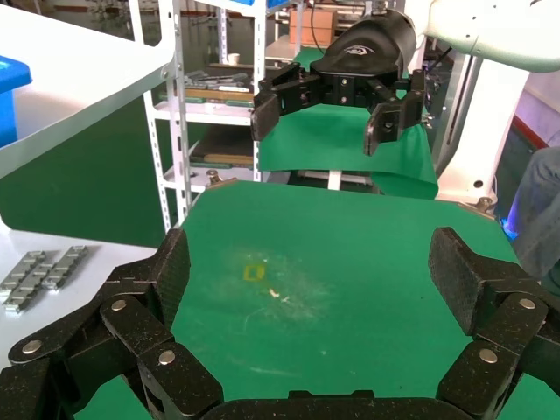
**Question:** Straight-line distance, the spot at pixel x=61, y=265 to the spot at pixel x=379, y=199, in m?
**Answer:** That's roughly 0.644 meters.

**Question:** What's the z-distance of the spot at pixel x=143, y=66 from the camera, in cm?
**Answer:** It's about 55.2 centimeters away.

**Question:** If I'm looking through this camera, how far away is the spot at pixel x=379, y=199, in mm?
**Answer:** Close to 808 millimeters.

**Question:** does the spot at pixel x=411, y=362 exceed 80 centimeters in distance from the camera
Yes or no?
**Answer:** no

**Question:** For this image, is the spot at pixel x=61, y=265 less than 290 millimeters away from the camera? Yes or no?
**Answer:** no

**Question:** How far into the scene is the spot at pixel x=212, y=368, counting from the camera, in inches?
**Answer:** Roughly 17.9 inches.

